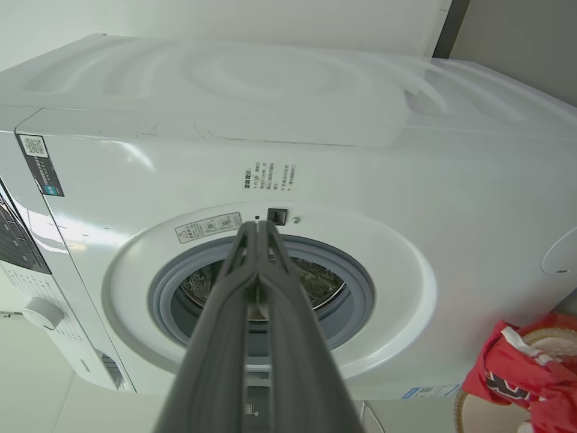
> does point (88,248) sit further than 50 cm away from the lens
No.
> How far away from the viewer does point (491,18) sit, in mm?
672 mm.
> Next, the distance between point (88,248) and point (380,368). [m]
0.539 m.
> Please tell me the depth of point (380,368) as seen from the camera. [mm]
577 mm.
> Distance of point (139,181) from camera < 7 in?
No.
